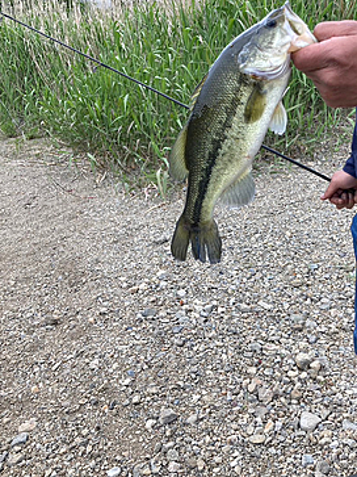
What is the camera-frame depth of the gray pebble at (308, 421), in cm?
225.2
